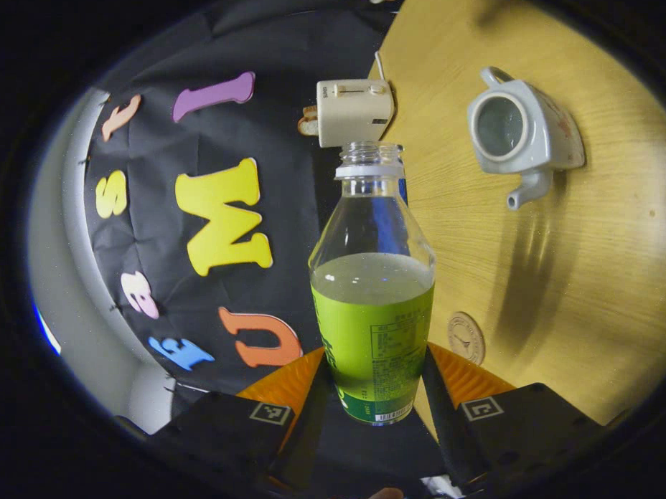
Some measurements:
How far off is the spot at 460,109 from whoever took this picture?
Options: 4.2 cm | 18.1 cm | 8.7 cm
18.1 cm
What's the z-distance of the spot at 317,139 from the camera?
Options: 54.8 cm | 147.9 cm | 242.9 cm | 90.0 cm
54.8 cm
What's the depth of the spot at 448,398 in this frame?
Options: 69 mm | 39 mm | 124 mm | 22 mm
69 mm
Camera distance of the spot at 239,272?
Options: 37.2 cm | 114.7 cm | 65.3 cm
65.3 cm
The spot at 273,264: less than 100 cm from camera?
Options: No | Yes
Yes
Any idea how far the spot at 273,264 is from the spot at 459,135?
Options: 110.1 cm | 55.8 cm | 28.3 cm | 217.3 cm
55.8 cm
